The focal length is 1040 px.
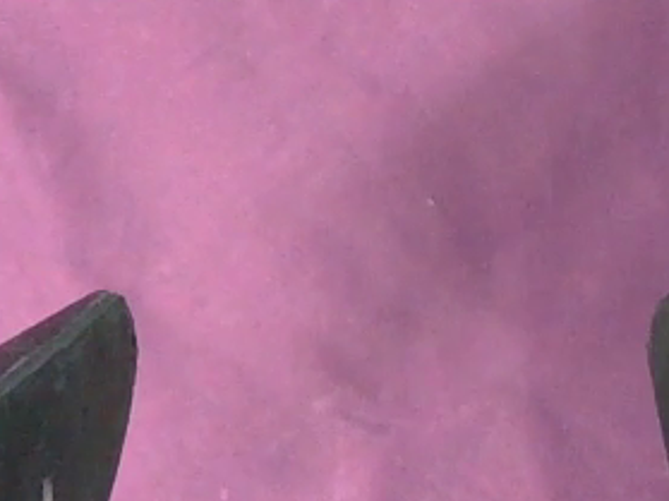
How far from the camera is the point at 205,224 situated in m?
0.255

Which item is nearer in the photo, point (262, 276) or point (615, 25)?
point (615, 25)

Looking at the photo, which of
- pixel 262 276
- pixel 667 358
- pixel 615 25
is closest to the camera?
pixel 667 358

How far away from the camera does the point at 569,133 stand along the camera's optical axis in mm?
237

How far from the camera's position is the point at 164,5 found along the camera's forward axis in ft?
0.829

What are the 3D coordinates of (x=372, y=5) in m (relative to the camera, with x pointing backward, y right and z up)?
(-0.243, 0.009, 0.058)

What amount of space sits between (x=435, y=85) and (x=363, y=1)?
2.6cm

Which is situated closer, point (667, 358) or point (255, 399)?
point (667, 358)

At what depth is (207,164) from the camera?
0.833 feet

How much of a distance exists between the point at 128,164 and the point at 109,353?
12.4 cm

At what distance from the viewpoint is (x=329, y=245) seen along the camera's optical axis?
0.250m

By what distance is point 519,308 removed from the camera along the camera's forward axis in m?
0.242

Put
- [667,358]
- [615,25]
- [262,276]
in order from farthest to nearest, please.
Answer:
[262,276]
[615,25]
[667,358]

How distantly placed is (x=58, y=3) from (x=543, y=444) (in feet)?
0.522

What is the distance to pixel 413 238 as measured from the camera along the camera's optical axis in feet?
0.807

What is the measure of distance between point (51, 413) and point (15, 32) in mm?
167

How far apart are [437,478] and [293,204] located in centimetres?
7.4

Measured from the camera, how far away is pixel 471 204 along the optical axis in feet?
0.796

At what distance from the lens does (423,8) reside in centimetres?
24.1

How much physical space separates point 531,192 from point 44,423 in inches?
5.89

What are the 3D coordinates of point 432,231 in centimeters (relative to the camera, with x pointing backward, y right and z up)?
(-24.5, 2.3, 0.5)

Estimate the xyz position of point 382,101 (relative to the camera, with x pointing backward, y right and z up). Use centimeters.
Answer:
(-24.4, 1.2, 3.5)
